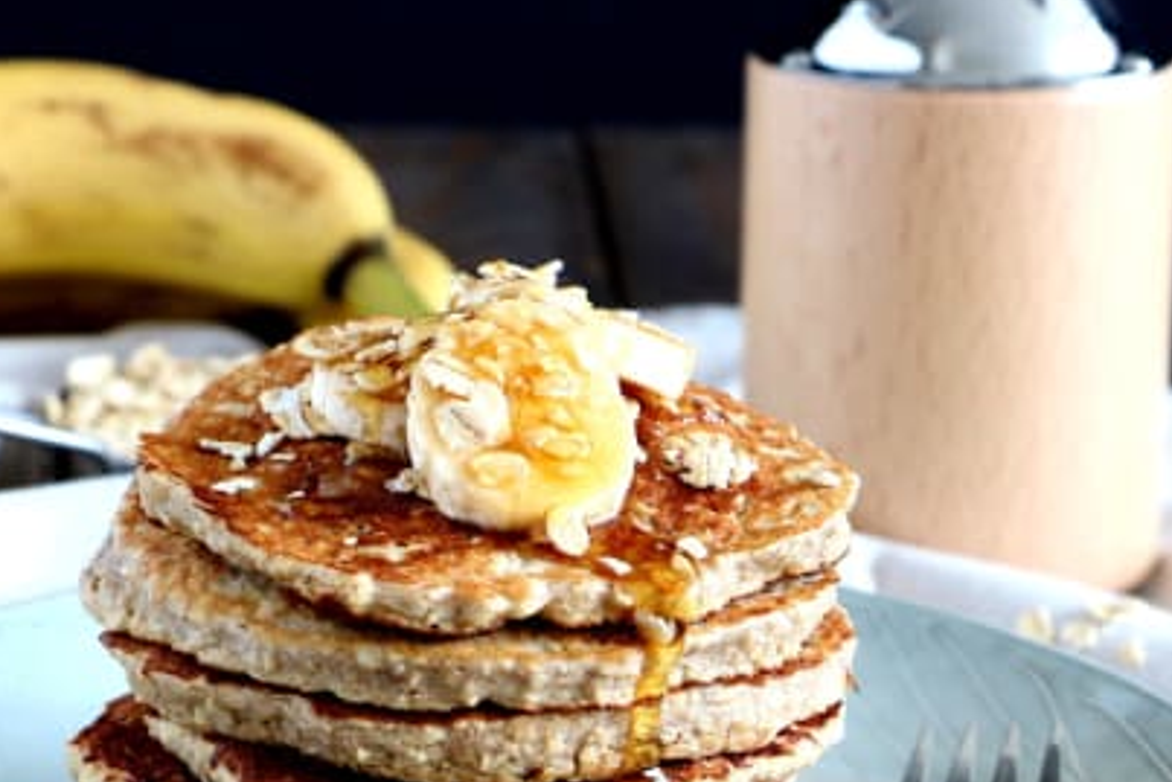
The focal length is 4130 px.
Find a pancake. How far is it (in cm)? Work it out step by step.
Location: (405, 661)
Endpoints: (85, 603), (783, 661)
Apparent span = sqrt((783 - 85)^2 + (661 - 603)^2) = 700 px
Physical span ≈ 9.6 cm
Depth = focal length * physical span / apparent span = 4130 * 9.6 / 700 = 56.6 cm
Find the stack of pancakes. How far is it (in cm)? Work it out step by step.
Location: (460, 719)
Endpoints: (77, 736), (839, 707)
Apparent span = sqrt((839 - 77)^2 + (736 - 707)^2) = 763 px
Physical span ≈ 10.7 cm
Depth = focal length * physical span / apparent span = 4130 * 10.7 / 763 = 57.9 cm
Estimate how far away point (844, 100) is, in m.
0.77
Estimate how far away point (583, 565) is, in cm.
56.7
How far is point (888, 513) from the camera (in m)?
0.80
